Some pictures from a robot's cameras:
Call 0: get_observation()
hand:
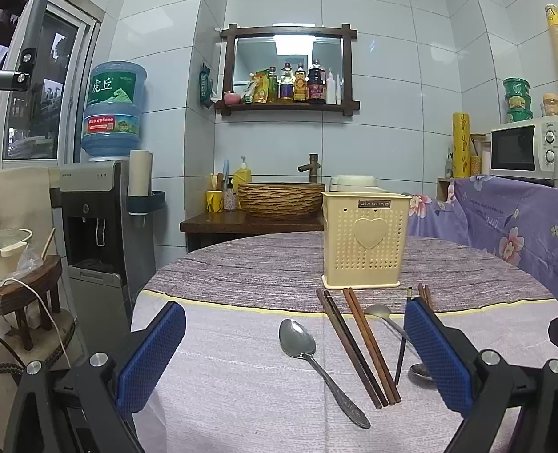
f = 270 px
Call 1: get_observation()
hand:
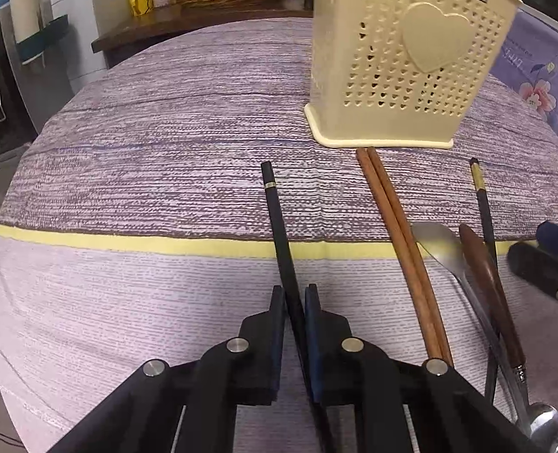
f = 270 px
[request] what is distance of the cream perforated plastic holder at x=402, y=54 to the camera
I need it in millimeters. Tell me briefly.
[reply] 132 mm.
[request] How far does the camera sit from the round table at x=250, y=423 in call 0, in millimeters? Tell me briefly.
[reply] It's 174 mm away.
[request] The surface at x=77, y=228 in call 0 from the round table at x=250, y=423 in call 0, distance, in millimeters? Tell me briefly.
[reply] Close to 1071 mm.
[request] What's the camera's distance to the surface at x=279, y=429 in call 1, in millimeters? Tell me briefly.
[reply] Around 95 mm.
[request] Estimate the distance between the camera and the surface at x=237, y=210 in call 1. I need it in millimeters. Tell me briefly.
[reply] I'd estimate 161 mm.
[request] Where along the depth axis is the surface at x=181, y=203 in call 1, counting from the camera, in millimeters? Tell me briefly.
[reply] Looks like 164 mm.
